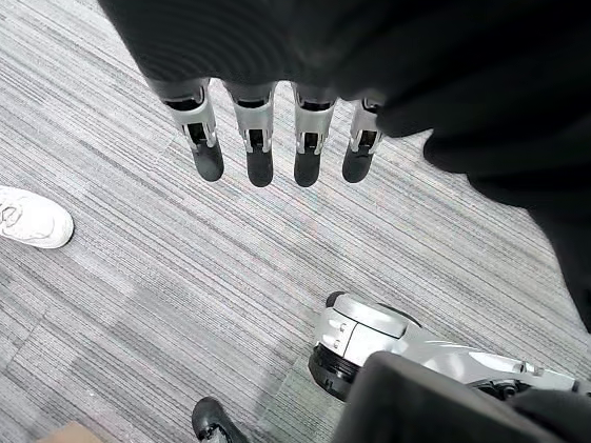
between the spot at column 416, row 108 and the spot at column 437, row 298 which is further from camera the spot at column 437, row 298
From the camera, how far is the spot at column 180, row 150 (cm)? 68.9cm
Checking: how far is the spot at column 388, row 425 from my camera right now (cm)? 11.9cm
